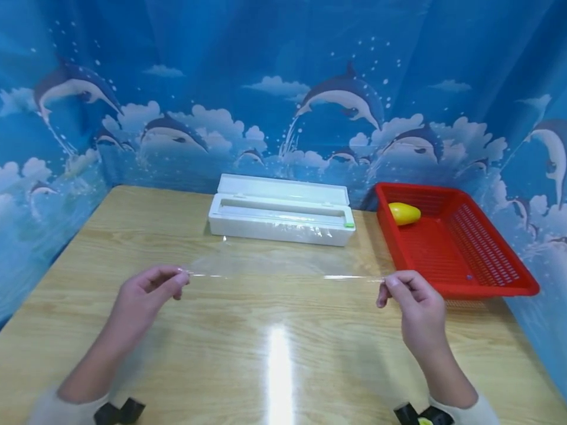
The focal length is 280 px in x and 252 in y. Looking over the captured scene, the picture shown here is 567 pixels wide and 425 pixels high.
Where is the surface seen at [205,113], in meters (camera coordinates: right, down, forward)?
(-0.172, -0.242, 0.619)

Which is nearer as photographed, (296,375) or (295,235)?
(296,375)

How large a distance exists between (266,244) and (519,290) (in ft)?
1.730

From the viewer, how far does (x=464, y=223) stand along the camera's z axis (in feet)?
2.520

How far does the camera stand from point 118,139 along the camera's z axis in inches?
26.62

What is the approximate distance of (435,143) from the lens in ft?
2.272

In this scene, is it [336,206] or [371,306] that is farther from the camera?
[336,206]

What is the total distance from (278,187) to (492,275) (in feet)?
1.794

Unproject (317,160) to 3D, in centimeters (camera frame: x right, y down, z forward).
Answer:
(8.6, -14.3, 70.1)

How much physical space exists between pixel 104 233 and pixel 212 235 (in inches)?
9.65

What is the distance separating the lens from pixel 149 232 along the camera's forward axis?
26.16 inches

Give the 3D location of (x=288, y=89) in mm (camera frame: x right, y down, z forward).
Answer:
(9, -282, 579)

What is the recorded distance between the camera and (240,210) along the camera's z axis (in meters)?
0.665

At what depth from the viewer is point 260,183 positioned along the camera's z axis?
72.6 cm

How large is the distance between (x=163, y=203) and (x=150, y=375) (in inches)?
16.98

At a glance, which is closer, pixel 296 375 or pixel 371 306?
pixel 296 375

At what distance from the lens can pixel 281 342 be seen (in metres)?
0.511

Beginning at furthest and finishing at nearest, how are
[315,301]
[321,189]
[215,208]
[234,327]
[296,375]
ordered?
[321,189]
[215,208]
[315,301]
[234,327]
[296,375]

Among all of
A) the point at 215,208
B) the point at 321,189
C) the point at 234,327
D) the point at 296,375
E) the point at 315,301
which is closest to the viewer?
the point at 296,375

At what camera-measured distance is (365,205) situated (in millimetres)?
827

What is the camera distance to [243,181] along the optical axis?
72.0 centimetres

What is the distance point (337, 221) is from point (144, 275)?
0.450m

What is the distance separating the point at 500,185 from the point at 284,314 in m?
0.605
